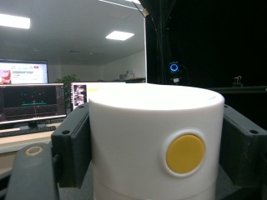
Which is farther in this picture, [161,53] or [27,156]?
[161,53]

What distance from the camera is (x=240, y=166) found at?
0.236ft

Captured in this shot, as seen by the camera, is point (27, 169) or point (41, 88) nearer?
point (27, 169)

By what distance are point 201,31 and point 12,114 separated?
1.605 meters

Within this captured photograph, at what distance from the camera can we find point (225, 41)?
3.259 feet

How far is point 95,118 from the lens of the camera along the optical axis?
74 millimetres

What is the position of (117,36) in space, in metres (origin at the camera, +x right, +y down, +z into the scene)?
(-0.390, -1.519, 4.372)

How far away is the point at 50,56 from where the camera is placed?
5.367m

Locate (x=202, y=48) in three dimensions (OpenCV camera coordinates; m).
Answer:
(0.429, -0.320, 1.120)

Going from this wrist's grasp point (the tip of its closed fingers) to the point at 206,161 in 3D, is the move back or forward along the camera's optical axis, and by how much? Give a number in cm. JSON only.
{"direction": "back", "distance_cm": 4.4}

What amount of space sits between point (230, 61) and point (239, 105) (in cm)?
24.3

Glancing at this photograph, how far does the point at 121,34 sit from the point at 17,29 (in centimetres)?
214.9

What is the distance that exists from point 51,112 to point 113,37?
124.96 inches

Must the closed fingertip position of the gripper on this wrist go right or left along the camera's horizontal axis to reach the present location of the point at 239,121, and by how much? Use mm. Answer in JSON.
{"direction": "right", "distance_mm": 35}

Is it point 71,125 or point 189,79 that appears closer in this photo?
point 71,125

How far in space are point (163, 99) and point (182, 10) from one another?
4.367 ft

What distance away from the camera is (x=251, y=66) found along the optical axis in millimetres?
894

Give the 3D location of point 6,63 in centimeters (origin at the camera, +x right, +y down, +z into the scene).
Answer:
(-255.9, -73.2, 366.4)

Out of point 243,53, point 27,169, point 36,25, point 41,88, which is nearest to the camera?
point 27,169

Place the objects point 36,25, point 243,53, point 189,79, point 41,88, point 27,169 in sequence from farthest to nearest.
1. point 36,25
2. point 41,88
3. point 189,79
4. point 243,53
5. point 27,169

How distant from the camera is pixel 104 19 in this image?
356.6 centimetres

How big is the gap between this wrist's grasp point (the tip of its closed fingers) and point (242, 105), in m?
1.008

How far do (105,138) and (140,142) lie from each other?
15mm

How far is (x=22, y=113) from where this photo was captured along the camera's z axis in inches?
62.11

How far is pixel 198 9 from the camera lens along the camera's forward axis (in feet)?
3.650

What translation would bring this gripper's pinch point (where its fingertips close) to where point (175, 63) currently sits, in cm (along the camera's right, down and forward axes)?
(27.7, -25.6, 112.4)

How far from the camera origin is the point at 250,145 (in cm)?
6.9
